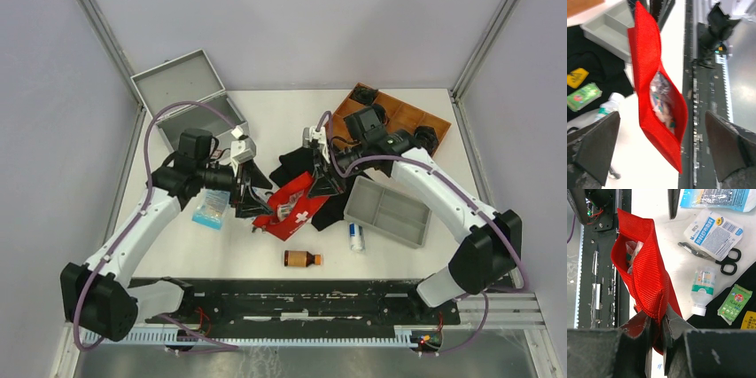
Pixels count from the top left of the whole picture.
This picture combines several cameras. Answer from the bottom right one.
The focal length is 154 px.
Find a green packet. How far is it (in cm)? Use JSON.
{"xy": [735, 301], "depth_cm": 28.8}
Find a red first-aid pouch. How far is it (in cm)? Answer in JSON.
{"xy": [643, 268], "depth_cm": 10.8}
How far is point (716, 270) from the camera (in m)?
0.316
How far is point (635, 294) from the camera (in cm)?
10.6
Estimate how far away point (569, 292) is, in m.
0.447
